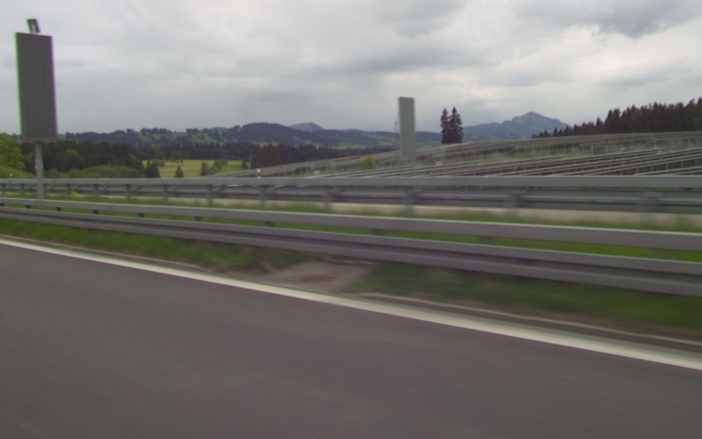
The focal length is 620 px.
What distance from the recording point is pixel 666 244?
19.8 feet

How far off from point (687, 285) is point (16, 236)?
595 inches

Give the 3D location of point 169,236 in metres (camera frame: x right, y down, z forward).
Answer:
(-3.30, 0.28, 11.41)

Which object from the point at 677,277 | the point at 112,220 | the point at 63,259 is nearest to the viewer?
the point at 677,277

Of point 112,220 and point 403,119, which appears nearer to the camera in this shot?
point 112,220

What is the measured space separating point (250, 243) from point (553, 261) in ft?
16.2

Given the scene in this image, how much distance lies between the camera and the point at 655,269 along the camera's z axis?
19.4 ft

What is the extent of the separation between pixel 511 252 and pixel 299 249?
11.2 feet

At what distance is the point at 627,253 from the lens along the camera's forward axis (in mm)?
6970

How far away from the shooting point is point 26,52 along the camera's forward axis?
18.6 meters

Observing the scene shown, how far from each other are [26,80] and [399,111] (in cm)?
1867

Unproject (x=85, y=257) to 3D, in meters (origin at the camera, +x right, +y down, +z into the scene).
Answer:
(-5.16, 0.70, 12.25)

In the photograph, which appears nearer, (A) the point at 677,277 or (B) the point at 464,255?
(A) the point at 677,277

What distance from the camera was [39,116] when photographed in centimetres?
1895

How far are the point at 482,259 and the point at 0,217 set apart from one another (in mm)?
15035

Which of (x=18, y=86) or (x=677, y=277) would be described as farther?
(x=18, y=86)

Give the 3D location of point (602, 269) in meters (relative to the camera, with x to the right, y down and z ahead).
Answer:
(2.50, 0.47, 6.26)

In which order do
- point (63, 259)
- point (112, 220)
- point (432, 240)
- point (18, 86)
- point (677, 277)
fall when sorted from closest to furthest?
point (677, 277), point (432, 240), point (63, 259), point (112, 220), point (18, 86)

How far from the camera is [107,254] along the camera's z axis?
12.1 meters

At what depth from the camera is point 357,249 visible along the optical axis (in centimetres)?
840

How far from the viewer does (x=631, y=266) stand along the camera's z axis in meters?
6.00

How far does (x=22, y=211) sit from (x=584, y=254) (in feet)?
53.6

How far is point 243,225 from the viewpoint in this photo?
11.5 meters
